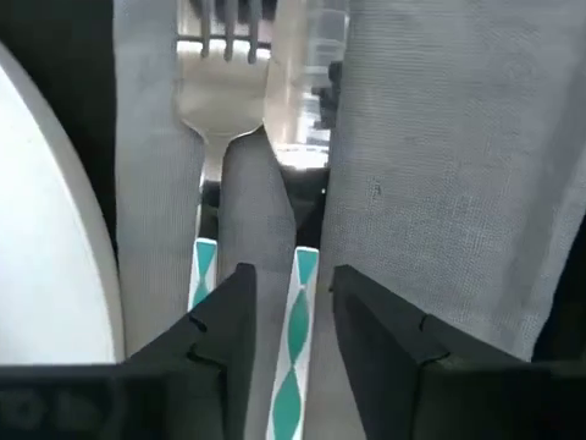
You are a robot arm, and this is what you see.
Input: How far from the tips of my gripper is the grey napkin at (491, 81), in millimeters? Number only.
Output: 70
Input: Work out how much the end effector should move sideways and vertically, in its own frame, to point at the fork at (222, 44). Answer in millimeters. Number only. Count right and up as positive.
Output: [-22, 62]
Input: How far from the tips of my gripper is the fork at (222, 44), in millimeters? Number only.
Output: 69
